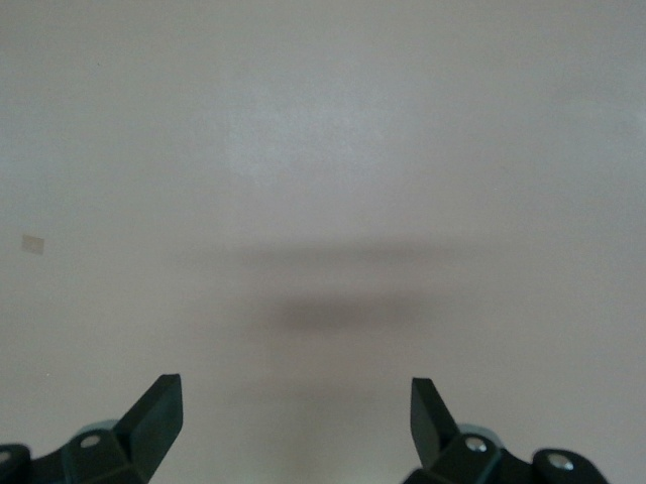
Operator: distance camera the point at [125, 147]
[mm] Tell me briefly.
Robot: Estimated at 523 millimeters.
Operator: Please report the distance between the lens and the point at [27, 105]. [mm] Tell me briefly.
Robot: I'd say 514 millimeters.
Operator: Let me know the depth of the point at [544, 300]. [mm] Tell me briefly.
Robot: The depth is 558 millimeters.
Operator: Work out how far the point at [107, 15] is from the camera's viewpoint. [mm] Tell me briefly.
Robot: 498 millimeters from the camera.
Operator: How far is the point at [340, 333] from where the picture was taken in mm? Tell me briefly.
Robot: Estimated at 563 millimeters.
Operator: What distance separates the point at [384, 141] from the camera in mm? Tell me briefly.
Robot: It's about 523 millimeters away.
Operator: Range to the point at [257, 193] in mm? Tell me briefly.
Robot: 532 millimeters.
